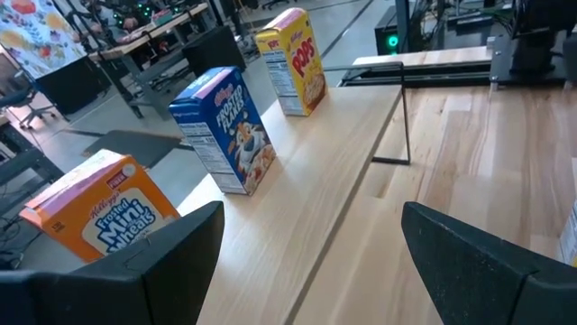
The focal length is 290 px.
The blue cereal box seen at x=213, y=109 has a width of 0.079 m.
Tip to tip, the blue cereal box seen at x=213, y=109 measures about 0.126 m.
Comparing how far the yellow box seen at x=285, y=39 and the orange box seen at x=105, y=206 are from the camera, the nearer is the orange box.
